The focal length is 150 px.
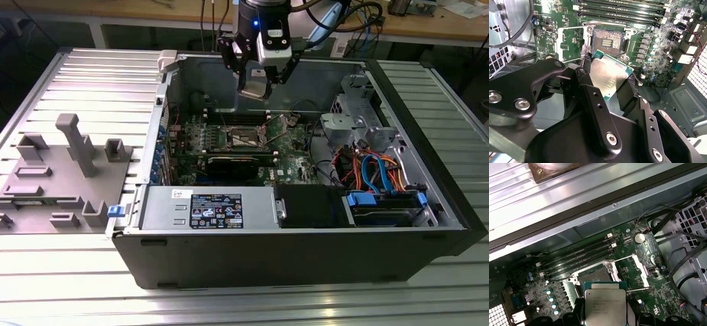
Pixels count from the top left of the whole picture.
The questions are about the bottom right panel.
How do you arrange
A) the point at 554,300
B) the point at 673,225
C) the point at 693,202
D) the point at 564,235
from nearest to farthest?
the point at 564,235
the point at 693,202
the point at 554,300
the point at 673,225

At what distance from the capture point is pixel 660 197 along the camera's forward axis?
196mm

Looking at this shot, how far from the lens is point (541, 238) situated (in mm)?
144

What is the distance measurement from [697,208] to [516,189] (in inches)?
14.23

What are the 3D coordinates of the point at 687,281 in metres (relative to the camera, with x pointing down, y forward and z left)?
(0.074, 0.293, -0.181)

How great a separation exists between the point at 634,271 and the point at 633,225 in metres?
0.09

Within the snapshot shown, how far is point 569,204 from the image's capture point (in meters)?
0.32

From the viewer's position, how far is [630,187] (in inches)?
5.85

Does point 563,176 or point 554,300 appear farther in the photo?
point 563,176

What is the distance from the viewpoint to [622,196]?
5.81 inches

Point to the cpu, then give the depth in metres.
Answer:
(605,306), 0.143 metres

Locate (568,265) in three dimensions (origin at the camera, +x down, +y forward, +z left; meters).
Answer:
(0.043, 0.288, 0.060)

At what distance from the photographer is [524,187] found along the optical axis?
12.66 inches

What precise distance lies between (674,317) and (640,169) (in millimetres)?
309

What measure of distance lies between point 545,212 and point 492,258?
19.2cm

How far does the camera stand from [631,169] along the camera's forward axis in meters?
0.32

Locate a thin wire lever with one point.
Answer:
[637, 289]

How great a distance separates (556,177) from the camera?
0.32 m
